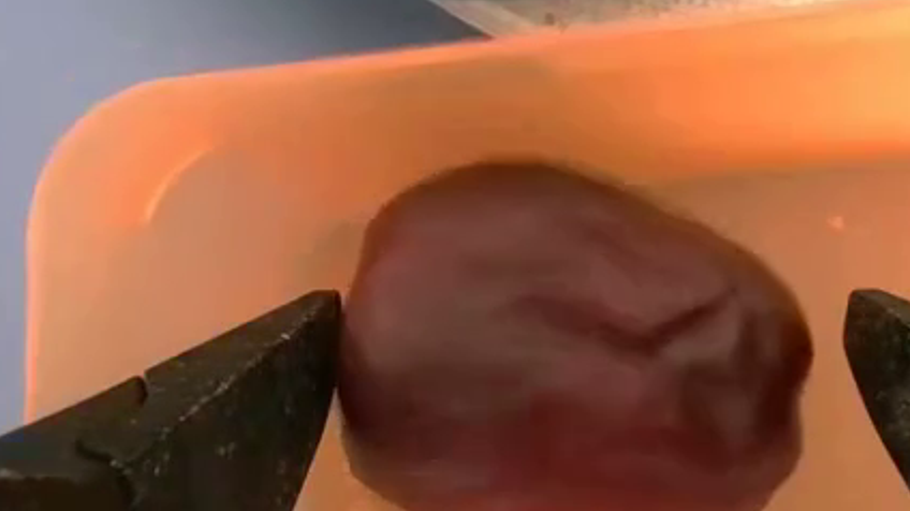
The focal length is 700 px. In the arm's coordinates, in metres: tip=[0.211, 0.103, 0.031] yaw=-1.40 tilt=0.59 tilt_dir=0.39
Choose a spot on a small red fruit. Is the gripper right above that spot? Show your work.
Small red fruit: at (574, 353)
Spot straight below the gripper: (592, 316)
Error right in the picture ≈ -0.002 m
Error up in the picture ≈ -0.006 m
Picture right, in the arm's axes = (cos(yaw), sin(yaw)) = (cos(-1.40), sin(-1.40)) = (0.170, -0.985)
Picture up, in the arm's axes = (-sin(yaw), cos(yaw)) = (0.985, 0.170)
Move = error right * picture right + error up * picture up = -0.002 * (0.170, -0.985) + (-0.006) * (0.985, 0.170) = (-0.006, 0.001) m
Target = tip + move = (0.211, 0.103) + (-0.006, 0.001) = (0.205, 0.104) m
Distance to move = sqrt((-0.006)^2 + 0.001^2) = 0.006 m
Lined up (within 0.02 m)? 0.006 < 0.02, so yes
